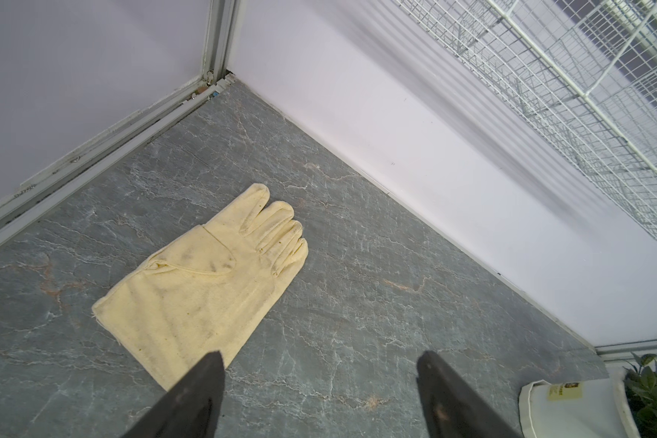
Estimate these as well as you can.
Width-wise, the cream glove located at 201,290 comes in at 13 cm.
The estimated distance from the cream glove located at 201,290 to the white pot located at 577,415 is 56 cm.
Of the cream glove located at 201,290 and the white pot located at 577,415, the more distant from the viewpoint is the white pot.
